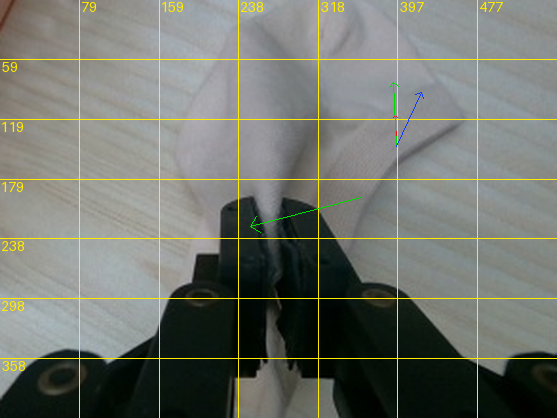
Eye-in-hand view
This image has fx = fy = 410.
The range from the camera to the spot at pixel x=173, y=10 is 16 centimeters.
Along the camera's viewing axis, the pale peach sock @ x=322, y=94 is 15 centimeters out.
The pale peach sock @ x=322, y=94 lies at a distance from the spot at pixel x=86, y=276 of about 11 centimeters.
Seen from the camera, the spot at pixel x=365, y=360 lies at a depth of 6 centimeters.
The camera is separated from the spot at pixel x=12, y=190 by 15 centimeters.
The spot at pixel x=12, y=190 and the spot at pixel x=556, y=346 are 21 centimeters apart.
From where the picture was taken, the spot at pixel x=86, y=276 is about 15 centimeters away.
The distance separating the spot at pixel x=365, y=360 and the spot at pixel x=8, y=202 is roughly 15 centimeters.
